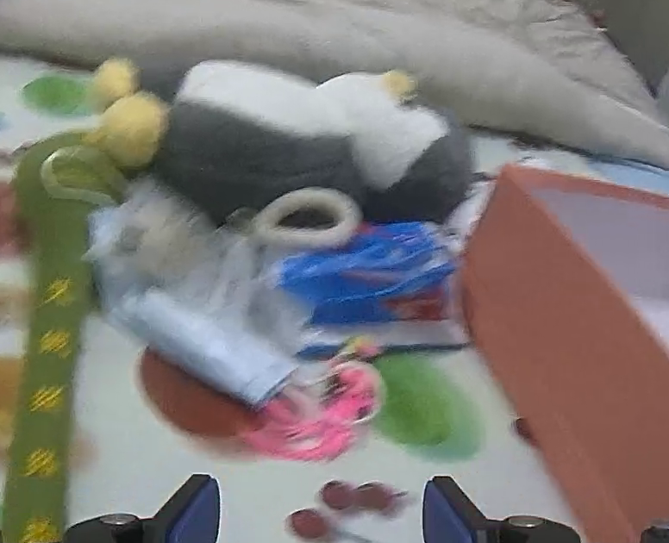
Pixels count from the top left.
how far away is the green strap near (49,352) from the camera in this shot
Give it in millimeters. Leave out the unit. 313
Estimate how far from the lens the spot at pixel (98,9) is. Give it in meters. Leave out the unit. 0.652
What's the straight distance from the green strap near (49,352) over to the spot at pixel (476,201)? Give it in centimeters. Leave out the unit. 37.5
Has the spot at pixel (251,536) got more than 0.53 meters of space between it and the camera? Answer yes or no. No
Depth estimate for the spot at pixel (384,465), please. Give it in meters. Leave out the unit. 0.358
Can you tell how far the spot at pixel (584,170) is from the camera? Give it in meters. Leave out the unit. 0.848
